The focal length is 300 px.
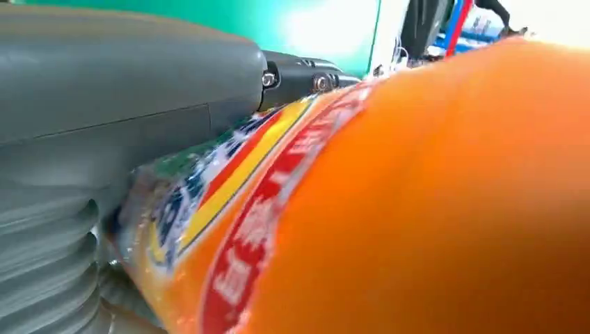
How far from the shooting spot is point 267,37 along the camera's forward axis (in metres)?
0.447
